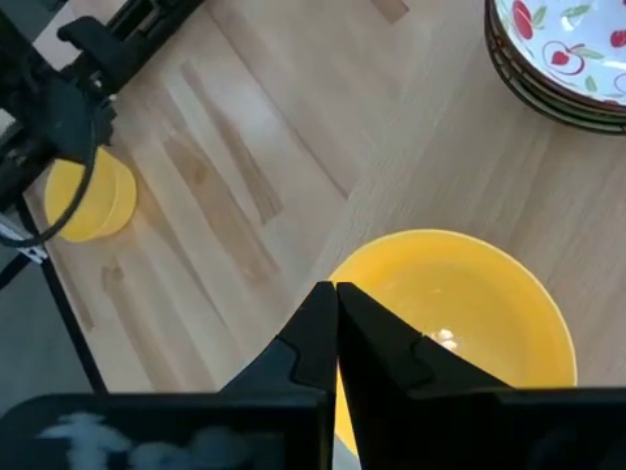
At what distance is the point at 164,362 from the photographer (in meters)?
0.486

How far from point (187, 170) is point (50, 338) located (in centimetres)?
160.4

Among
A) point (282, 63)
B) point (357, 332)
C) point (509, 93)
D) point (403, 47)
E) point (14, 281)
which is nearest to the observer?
point (357, 332)

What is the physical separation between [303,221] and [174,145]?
197 mm

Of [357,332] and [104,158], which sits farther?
[104,158]

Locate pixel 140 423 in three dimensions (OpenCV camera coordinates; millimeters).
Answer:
(-14, 15, 33)

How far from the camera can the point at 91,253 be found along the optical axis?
1.782ft

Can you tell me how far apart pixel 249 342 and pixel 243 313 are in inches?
1.22

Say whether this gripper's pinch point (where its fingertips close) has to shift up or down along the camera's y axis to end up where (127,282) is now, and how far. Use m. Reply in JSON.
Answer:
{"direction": "down", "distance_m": 0.040}

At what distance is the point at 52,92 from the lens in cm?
35.4

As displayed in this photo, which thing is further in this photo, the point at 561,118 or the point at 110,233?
the point at 110,233

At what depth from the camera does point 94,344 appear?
526 mm

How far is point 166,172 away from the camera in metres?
0.510

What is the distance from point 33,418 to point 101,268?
56.2cm

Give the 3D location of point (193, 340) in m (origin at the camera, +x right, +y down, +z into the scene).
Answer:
(-0.135, 0.118, 0.475)

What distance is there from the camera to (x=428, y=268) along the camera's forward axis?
22.2 centimetres

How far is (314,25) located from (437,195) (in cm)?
29.4

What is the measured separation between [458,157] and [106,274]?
456mm

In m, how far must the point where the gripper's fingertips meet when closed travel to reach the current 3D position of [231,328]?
0.372

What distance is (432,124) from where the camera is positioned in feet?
0.854

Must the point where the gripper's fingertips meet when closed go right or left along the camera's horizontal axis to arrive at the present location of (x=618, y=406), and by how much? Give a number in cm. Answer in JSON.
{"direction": "right", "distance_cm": 1.7}

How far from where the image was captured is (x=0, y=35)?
307mm

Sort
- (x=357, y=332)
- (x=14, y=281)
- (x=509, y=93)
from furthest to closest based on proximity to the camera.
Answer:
1. (x=14, y=281)
2. (x=509, y=93)
3. (x=357, y=332)

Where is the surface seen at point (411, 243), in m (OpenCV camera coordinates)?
(0.048, 0.004, 0.209)

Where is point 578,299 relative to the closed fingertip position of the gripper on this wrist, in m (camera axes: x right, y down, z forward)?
(0.131, 0.015, 0.114)

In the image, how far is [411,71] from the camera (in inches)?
16.27

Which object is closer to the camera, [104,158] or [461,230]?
[461,230]
